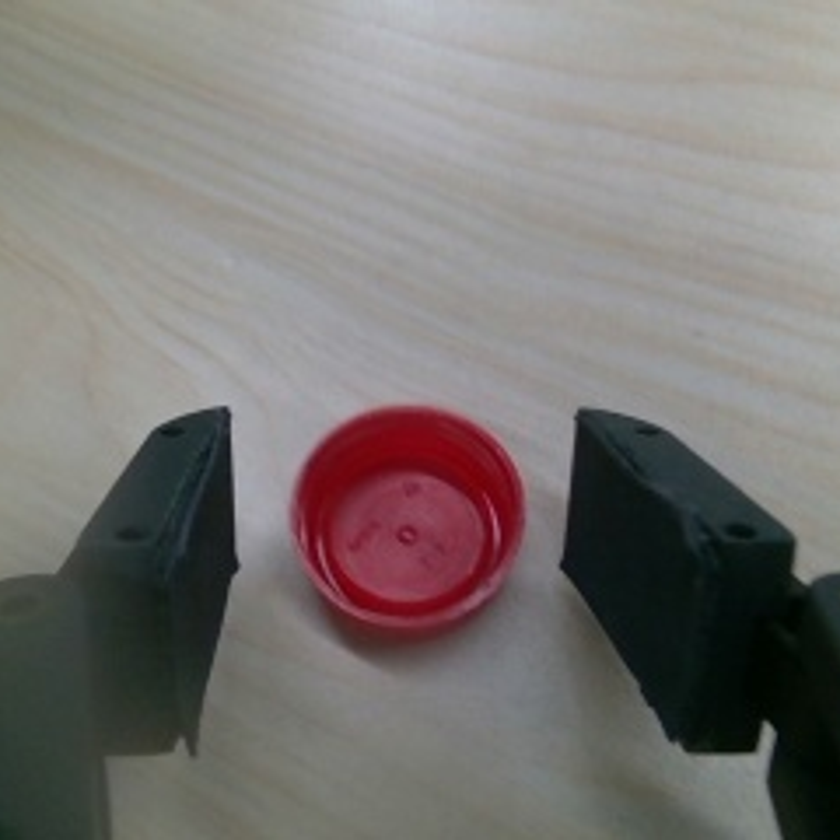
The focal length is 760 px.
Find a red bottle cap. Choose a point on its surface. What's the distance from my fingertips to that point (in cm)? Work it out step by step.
Where the fingertips would meet: at (398, 463), depth ≈ 11.2 cm
Red bottle cap: at (407, 516), depth ≈ 10.0 cm
Forward = object depth − fingertip depth = 10.0 − 11.2 = -1.2 cm
Right of the fingertips ≈ 0.0 cm
Down from the fingertips ≈ 0.6 cm
Distance = √(forward² + right² + down²) = √((-1.2)² + 0.0² + 0.6²) = 1.3 cm
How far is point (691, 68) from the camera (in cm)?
16.0
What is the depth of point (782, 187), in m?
0.14
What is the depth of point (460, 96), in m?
0.16
